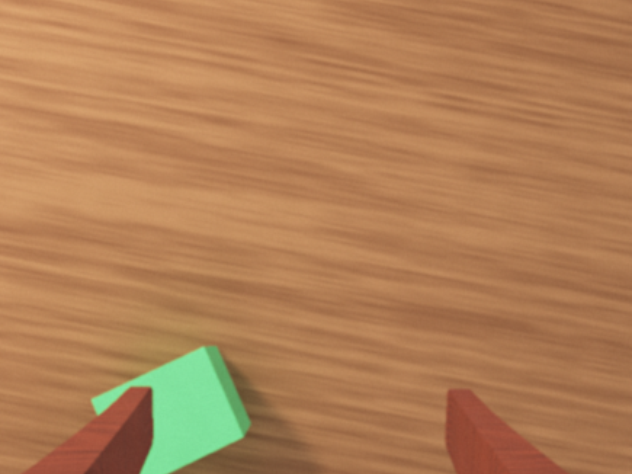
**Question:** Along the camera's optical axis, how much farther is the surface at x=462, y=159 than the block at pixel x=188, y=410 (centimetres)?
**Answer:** 5.5 centimetres

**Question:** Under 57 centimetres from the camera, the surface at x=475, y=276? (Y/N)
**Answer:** Y

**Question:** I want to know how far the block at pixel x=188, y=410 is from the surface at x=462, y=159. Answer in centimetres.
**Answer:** 15.4 centimetres

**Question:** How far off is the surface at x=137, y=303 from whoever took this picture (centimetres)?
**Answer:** 27.4 centimetres

